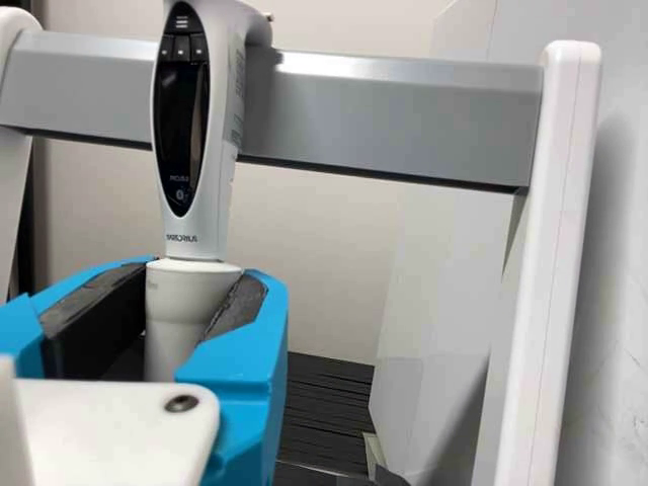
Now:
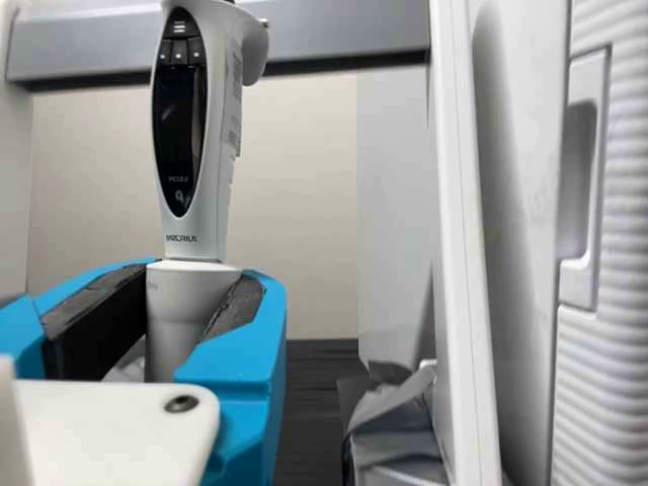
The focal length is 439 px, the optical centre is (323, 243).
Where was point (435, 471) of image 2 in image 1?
out of view
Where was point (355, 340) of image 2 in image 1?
[370, 368]
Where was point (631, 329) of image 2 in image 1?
out of view
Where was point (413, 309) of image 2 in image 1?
[438, 418]
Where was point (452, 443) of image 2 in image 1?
out of view
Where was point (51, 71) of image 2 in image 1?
[46, 121]
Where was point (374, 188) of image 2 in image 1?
[416, 245]
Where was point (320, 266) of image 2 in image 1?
[344, 277]
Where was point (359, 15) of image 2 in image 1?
[440, 121]
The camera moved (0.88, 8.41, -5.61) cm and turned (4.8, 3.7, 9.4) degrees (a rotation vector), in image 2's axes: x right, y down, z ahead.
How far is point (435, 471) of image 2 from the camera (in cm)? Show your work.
In image 1: out of view, so can't triangulate
Depth by eye ≈ 23.4 cm
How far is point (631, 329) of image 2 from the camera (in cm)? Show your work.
In image 1: out of view, so can't triangulate
Depth by eye ≈ 18.2 cm
